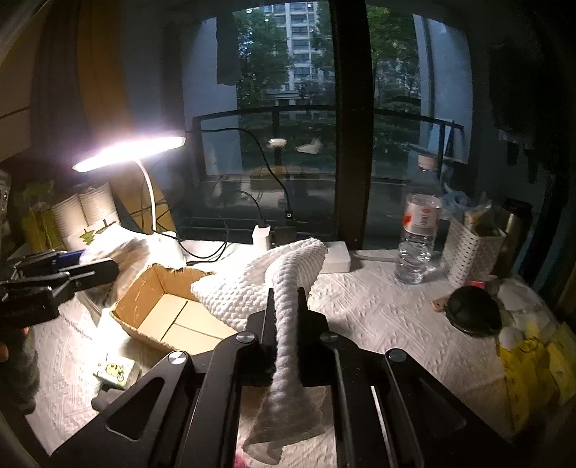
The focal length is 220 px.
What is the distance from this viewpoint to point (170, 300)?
336 mm

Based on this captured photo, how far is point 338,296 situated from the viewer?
0.35 meters

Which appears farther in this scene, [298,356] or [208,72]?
[208,72]

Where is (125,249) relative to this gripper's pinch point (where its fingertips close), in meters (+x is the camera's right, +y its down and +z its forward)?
(-0.131, -0.025, 0.017)

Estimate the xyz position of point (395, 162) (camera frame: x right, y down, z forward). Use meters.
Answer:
(0.258, -0.168, 0.454)

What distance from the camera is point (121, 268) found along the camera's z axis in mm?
141

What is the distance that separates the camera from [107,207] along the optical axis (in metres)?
0.33

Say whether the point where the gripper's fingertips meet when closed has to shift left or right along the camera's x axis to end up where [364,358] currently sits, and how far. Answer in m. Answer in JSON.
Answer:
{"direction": "right", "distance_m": 0.029}

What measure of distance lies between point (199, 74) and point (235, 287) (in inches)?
21.23

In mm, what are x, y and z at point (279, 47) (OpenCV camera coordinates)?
(-12, -426, 371)

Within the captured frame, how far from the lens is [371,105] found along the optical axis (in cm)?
36.2

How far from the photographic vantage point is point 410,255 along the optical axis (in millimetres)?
334

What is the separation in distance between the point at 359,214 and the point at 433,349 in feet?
1.07

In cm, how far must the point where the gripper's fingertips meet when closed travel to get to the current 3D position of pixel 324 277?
27.7

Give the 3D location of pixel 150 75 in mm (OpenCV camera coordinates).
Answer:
(-360, -426, 393)

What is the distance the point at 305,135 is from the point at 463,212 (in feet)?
1.21

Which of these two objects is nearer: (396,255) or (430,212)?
(430,212)

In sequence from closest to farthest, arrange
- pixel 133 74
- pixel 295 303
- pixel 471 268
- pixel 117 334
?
pixel 295 303 < pixel 117 334 < pixel 471 268 < pixel 133 74

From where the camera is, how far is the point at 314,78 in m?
0.40

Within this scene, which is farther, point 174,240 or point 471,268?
point 174,240

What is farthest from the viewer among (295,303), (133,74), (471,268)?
(133,74)

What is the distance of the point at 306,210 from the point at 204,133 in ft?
1.07

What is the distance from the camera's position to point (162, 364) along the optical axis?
0.06 m

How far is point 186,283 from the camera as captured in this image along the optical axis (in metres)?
0.33

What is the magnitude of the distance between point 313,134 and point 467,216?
1.200ft

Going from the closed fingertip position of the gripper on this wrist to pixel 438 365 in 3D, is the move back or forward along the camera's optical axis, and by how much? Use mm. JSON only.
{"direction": "forward", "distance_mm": 73}

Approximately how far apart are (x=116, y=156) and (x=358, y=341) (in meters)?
0.40
